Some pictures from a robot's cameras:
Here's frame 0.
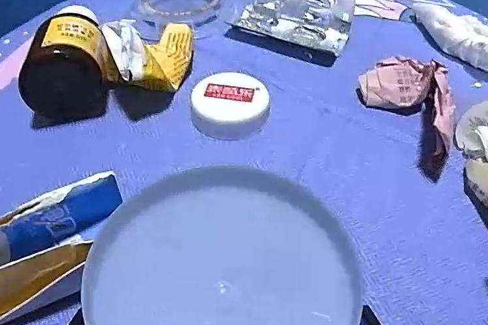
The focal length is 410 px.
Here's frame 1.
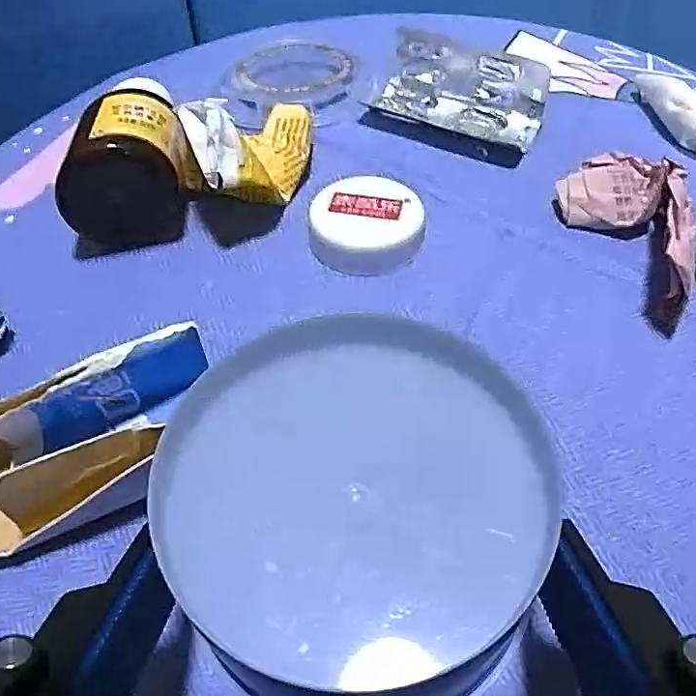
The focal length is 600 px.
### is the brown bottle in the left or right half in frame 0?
left

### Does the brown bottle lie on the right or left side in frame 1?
left

